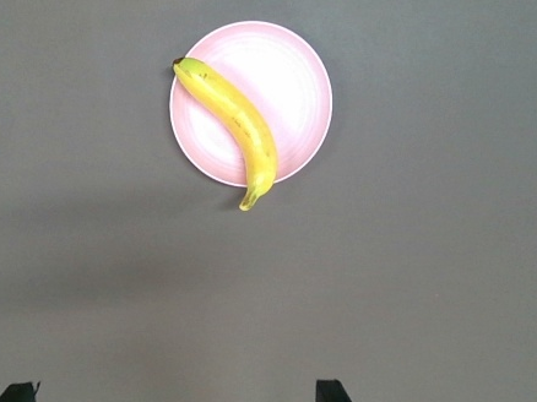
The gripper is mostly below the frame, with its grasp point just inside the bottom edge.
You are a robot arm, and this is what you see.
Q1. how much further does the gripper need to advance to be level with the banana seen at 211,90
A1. Close to 405 mm.

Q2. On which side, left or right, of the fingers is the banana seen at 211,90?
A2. The banana seen at 211,90? right.

